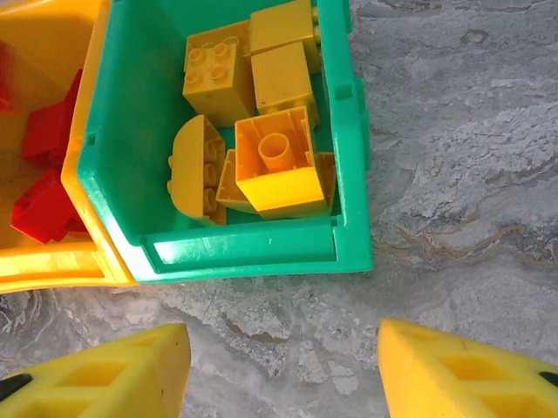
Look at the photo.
Question: How far in front of the end effector tip, along its axis, is the yellow bin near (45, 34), in centimeters?
Answer: ~19.0 cm

Question: Looking through the gripper camera, what's the vertical distance between the gripper's aim line and the yellow bin, in centimeters?
Answer: up 8.2 cm

Question: if the hand moves 5 cm straight ahead, does it still fall short of the red lego near (45, 215)
Return a boolean.
Answer: true

